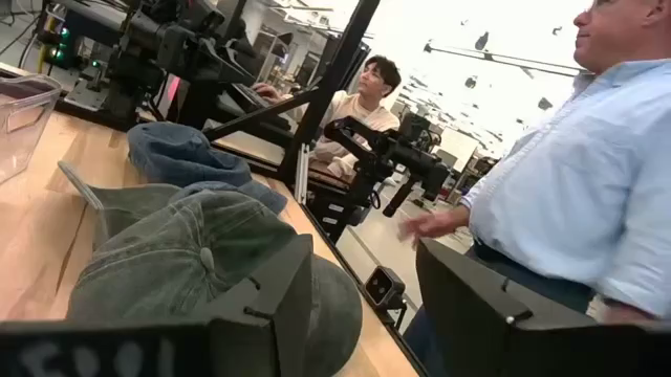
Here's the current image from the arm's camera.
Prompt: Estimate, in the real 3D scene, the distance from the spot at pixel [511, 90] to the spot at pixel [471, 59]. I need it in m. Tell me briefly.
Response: approx 0.51 m

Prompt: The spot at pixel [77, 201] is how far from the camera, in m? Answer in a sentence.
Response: The camera is 0.31 m from the spot at pixel [77, 201].

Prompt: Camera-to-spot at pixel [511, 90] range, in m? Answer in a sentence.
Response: The camera is 3.18 m from the spot at pixel [511, 90].

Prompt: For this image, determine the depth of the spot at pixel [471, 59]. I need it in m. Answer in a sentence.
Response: Its depth is about 3.36 m.

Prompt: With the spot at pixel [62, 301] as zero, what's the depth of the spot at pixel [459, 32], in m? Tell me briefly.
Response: About 3.18 m further away.

